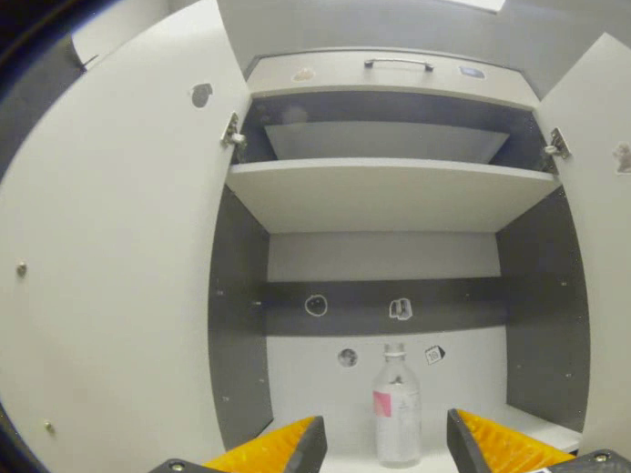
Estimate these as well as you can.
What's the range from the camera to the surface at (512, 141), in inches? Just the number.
18.2
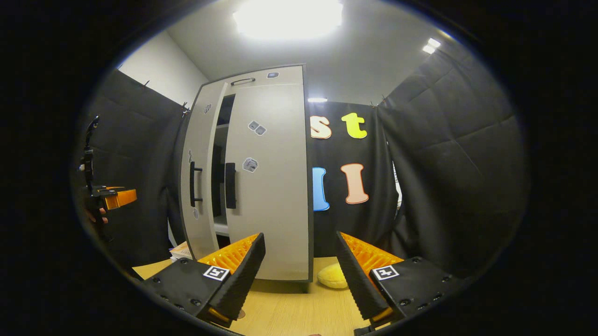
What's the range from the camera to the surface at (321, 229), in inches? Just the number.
34.5
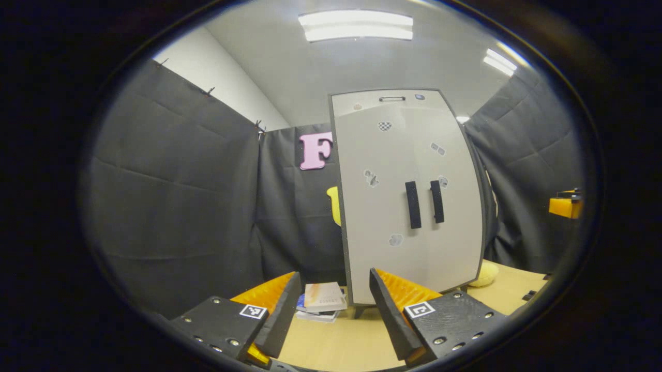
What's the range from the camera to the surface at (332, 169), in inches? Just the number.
44.6
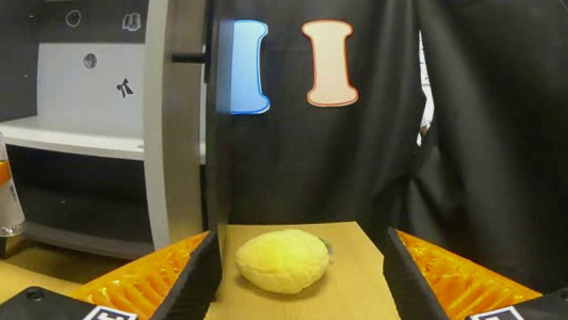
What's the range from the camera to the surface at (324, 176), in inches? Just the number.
41.9
